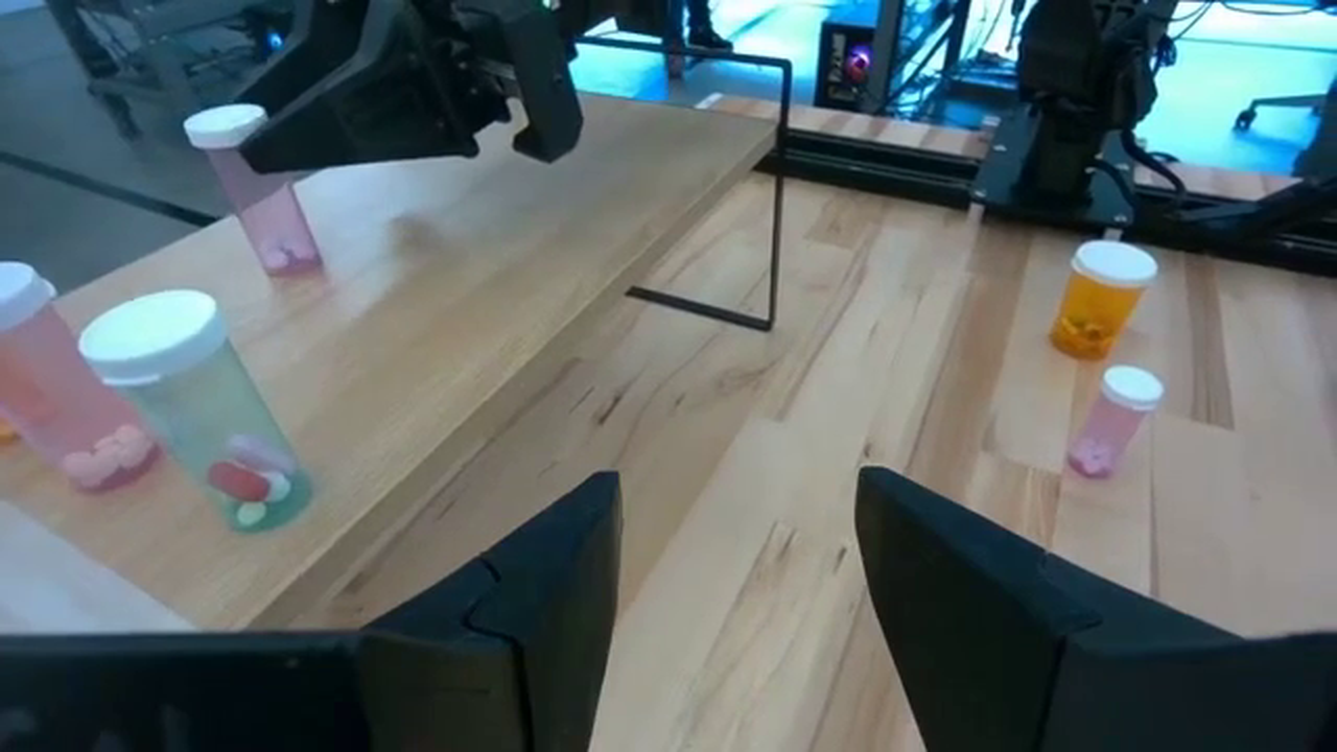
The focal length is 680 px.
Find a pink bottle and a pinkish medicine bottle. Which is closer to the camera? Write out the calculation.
Pink bottle: pixel (262, 197), depth ≈ 25.8 cm
Pinkish medicine bottle: pixel (1131, 385), depth ≈ 33.8 cm
Comparison: 25.8 < 33.8
Closer: pink bottle
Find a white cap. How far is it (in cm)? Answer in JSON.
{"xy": [159, 333], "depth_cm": 14.5}
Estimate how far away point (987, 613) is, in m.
0.069
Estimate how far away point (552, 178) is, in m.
0.340
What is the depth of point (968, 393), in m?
0.427
